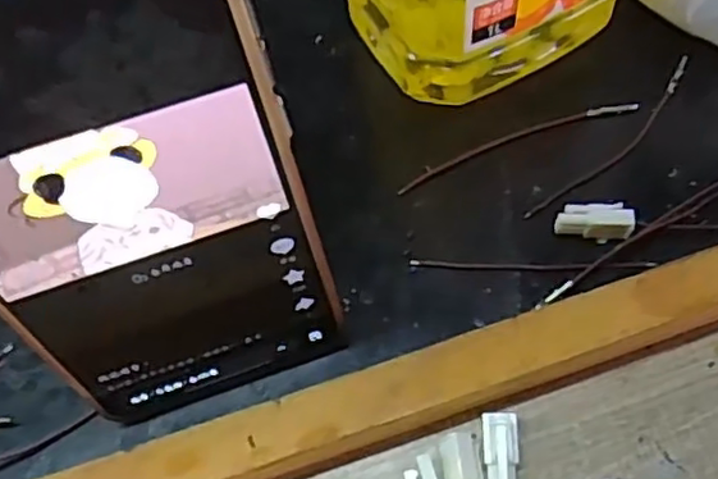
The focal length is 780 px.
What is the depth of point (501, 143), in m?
0.285
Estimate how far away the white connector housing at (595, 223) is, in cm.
26.8
